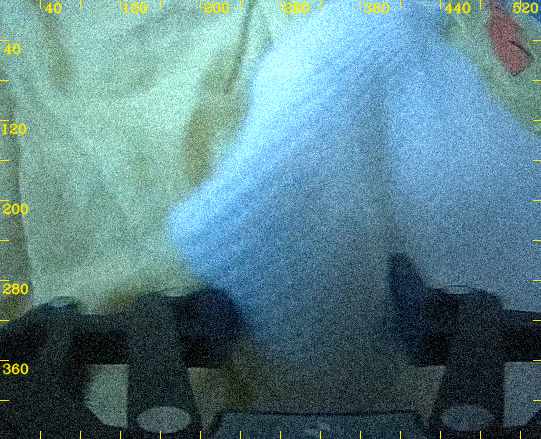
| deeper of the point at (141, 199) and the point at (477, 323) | The point at (141, 199) |
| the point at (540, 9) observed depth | 0.585 m |
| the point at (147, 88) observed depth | 0.166 m |
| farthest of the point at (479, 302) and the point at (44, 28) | The point at (44, 28) |
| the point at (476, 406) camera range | 0.064 m |
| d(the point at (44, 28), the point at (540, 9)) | 0.655 m |
